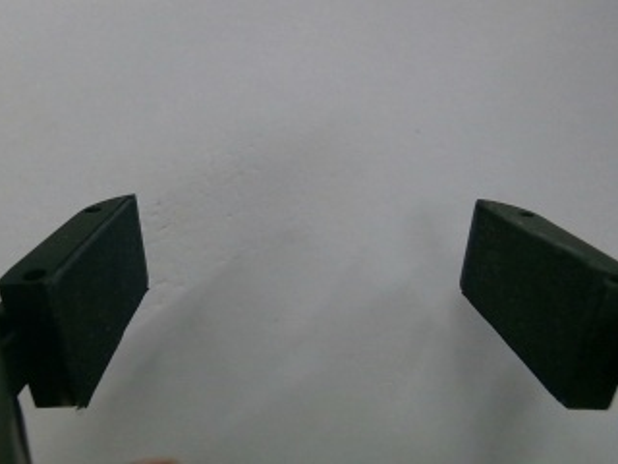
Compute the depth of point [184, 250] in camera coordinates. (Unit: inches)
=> 5.0 inches
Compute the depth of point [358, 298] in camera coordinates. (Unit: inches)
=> 4.7 inches
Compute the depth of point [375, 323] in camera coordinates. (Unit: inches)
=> 4.6 inches
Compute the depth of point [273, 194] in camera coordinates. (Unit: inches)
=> 5.4 inches
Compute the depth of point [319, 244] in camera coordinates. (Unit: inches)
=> 5.0 inches
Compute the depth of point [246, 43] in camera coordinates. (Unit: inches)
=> 6.8 inches
